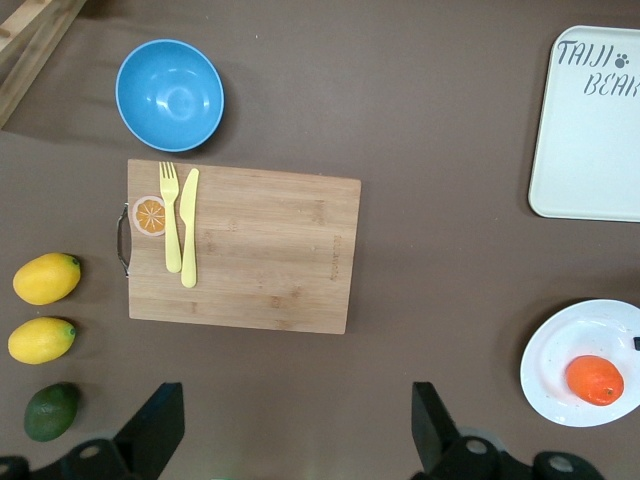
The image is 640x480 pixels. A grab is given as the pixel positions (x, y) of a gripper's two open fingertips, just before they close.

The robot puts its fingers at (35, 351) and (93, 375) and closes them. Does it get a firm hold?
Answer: No

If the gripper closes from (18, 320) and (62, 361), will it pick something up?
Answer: Yes

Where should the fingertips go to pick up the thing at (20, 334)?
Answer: [[25, 314], [65, 360]]

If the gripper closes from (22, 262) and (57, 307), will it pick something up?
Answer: Yes

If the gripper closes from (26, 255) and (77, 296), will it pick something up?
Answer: Yes

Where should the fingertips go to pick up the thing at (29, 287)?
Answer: [[36, 250], [67, 303]]

